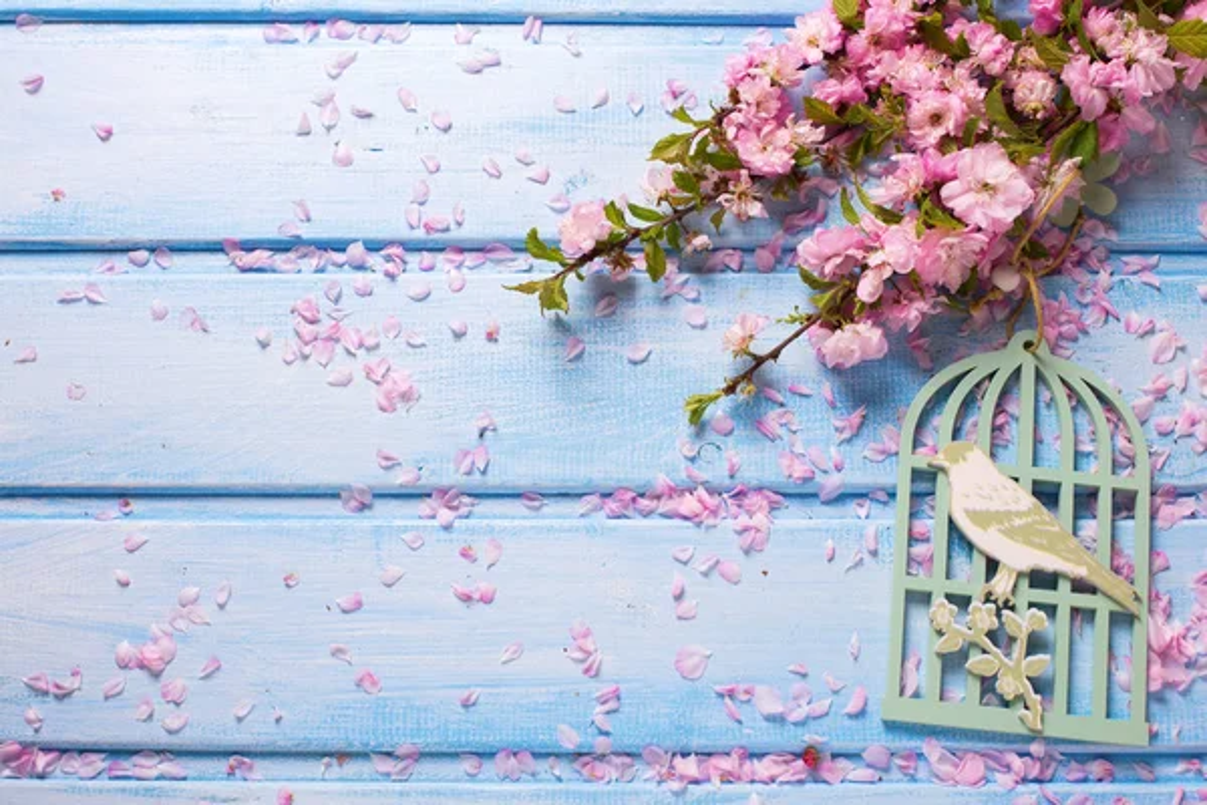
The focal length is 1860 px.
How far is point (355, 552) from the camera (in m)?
0.72
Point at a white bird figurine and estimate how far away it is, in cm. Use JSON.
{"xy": [1018, 528], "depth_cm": 69.7}
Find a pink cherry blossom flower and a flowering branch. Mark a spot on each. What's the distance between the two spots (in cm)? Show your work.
Pink cherry blossom flower: pixel (986, 188), depth ≈ 67.5 cm
Flowering branch: pixel (992, 655), depth ≈ 69.6 cm
Difference across the image ≈ 17.2 cm
Depth difference = 69.6 − 67.5 = 2.1 cm
Distance = √(difference across the image² + depth difference²) = √(17.2² + 2.1²) = 17.3 cm
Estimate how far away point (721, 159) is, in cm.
70.5
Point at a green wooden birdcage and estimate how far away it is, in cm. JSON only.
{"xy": [1073, 498], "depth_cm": 70.7}
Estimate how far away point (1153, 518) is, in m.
0.71
